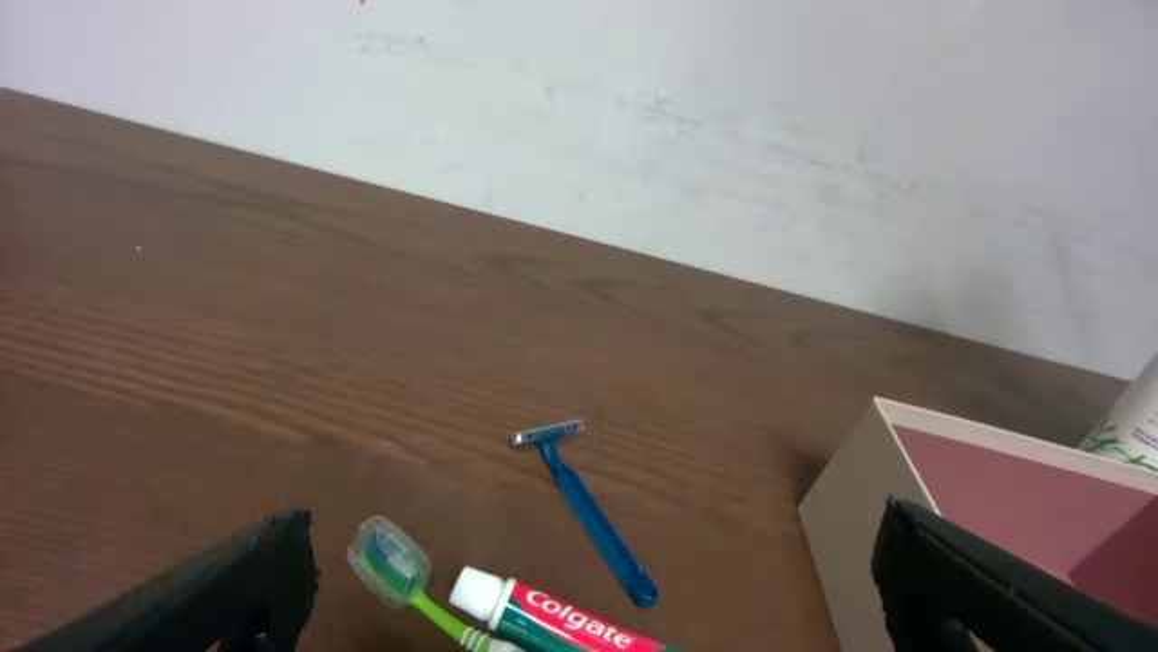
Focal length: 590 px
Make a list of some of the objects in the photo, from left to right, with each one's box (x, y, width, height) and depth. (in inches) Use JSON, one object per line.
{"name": "green toothbrush", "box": [347, 516, 176, 136], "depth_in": 9.6}
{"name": "red toothpaste tube", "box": [451, 567, 226, 85], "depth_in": 9.5}
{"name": "blue razor", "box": [512, 420, 147, 189], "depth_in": 11.2}
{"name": "white box", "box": [800, 398, 358, 254], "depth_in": 13.6}

